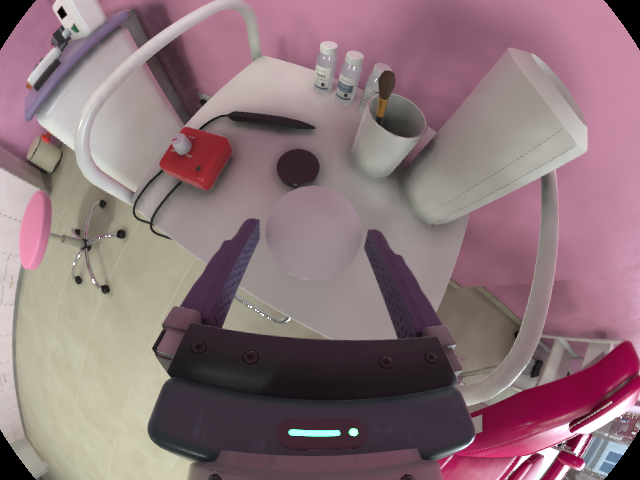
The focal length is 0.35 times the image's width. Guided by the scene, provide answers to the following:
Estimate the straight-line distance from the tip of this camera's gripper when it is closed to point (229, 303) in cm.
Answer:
8.7

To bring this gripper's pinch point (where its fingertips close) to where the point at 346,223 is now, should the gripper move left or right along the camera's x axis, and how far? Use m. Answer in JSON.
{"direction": "right", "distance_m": 0.026}

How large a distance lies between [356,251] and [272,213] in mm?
73

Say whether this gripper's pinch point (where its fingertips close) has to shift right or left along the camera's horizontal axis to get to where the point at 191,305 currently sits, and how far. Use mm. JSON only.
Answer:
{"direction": "left", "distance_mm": 46}

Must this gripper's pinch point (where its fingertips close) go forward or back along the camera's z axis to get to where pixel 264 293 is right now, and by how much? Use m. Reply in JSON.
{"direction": "forward", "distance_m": 0.084}

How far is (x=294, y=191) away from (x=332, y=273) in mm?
73

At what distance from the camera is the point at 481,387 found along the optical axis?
0.126m

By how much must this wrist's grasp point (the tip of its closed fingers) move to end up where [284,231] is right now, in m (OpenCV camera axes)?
(-0.023, -0.002, 0.005)

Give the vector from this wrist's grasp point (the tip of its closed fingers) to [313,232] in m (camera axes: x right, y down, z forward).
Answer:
(0.000, -0.001, 0.007)

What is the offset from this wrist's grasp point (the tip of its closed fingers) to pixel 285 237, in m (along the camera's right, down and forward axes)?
(-0.022, 0.003, 0.004)

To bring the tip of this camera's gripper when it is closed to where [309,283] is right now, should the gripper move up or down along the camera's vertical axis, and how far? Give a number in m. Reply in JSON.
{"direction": "down", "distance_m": 0.056}

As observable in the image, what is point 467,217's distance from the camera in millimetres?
297

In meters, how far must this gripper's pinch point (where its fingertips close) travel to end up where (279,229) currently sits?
0.027

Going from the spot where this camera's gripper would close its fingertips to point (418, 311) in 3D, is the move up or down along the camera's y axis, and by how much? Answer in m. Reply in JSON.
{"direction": "down", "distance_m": 0.036}

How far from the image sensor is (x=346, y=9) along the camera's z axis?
238mm

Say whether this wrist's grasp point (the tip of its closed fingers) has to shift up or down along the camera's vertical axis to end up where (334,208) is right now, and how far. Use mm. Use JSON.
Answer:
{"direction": "up", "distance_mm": 21}

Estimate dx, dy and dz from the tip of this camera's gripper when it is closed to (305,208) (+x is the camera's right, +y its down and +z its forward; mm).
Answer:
(-7, -21, 10)

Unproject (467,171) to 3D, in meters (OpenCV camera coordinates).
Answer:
(0.137, -0.064, 0.171)

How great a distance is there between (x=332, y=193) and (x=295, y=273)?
0.072 m

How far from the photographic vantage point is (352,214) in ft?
0.592
